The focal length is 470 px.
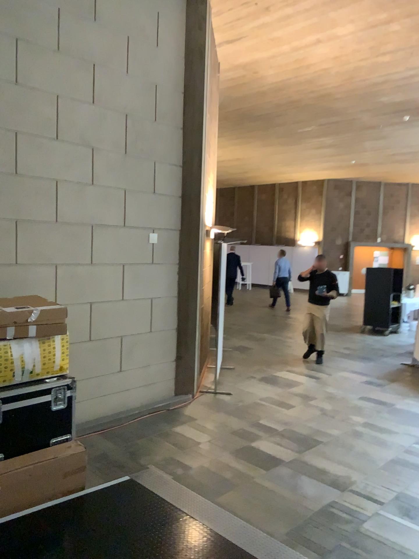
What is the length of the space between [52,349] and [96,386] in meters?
1.40

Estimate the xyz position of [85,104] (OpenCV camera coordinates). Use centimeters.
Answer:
(-121, -168, 453)

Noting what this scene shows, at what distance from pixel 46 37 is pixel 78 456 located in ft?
11.9

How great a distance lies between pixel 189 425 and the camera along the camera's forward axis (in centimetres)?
482

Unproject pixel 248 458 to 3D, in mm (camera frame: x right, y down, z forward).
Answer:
(341, 1602, 4145)

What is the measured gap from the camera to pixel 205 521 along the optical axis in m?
3.19

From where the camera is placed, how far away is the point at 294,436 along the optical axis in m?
4.63

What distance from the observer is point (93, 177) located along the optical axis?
4699mm

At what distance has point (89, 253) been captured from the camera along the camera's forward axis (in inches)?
187

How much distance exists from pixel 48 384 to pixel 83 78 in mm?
2857

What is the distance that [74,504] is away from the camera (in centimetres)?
345

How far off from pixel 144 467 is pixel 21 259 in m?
2.13

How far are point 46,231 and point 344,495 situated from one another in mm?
3432

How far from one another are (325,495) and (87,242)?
10.3 feet

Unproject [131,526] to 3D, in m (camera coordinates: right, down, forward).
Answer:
(-0.53, 1.64, 3.09)

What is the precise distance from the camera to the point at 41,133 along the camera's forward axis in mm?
4285

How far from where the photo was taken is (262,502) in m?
3.46

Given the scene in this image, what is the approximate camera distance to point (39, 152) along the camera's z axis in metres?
4.28
